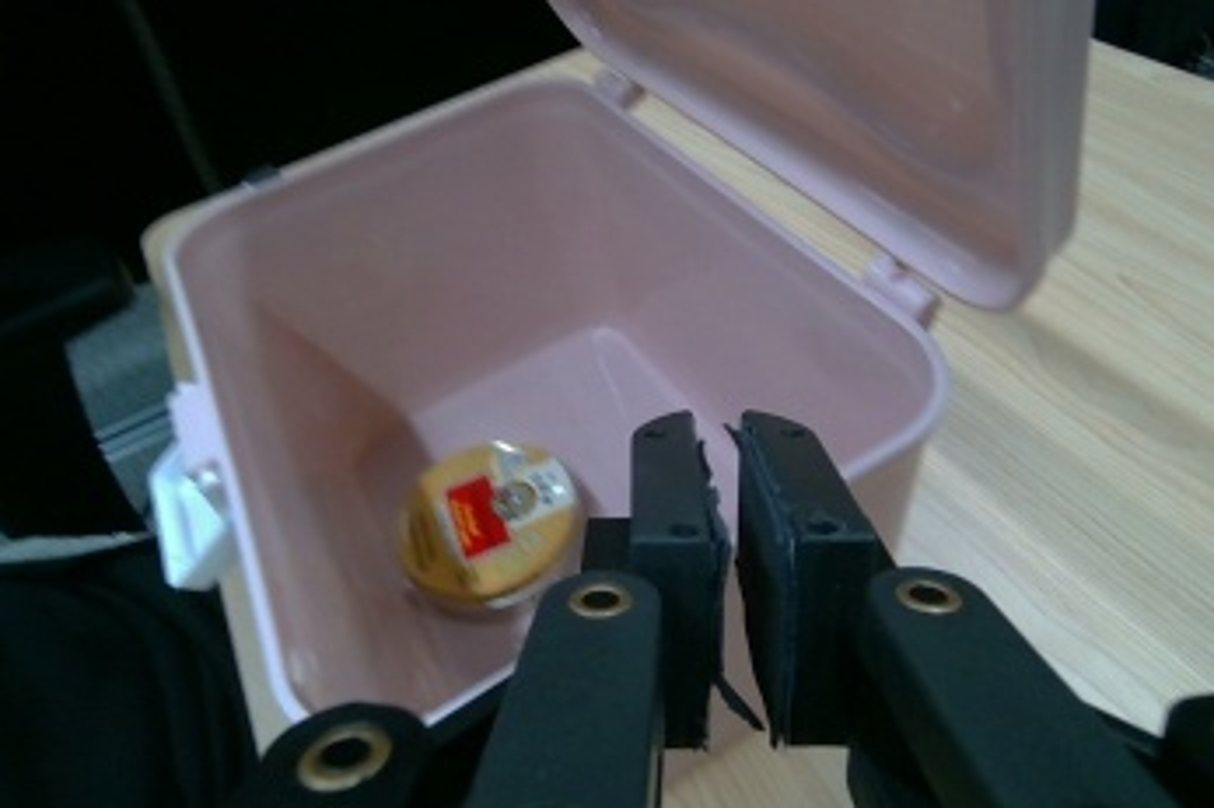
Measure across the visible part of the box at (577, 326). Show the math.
Actual span: about 23.8 cm
Endpoints: (158, 495), (1080, 125)
Span in the image = sqrt((1080 - 158)^2 + (495 - 125)^2) = 993 px
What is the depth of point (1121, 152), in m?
0.422
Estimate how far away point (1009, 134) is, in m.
0.146
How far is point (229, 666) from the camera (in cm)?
30.5
